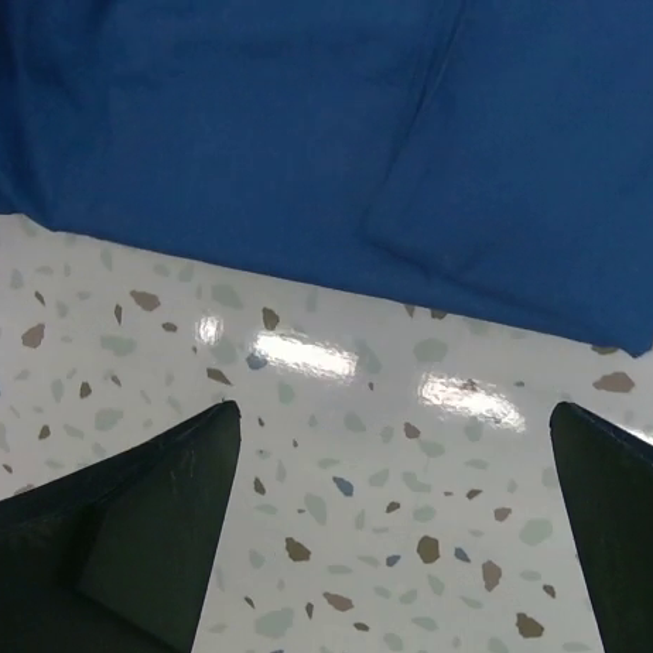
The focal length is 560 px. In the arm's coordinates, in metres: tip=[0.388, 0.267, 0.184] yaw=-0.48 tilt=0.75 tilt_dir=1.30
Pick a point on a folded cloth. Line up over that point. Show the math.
Folded cloth: at (502, 157)
Going straight down, the gripper lands at: (455, 338)
Gap right in the image ≈ 0.024 m
Gap up in the image ≈ 0.090 m
Image right, in the arm's axes = (cos(yaw), sin(yaw)) = (cos(-0.48), sin(-0.48)) = (0.887, -0.462)
Image up, in the arm's axes = (-sin(yaw), cos(yaw)) = (0.462, 0.887)
Move = gap right × image right + gap up × image up = 0.024 × (0.887, -0.462) + 0.090 × (0.462, 0.887) = (0.063, 0.069) m
Target = tip + move = (0.388, 0.267) + (0.063, 0.069) = (0.451, 0.336) m
Distance to move = √(0.063² + 0.069²) = 0.093 m
Lined up before moving (within 0.02 m)? 0.093 ≥ 0.02, so no
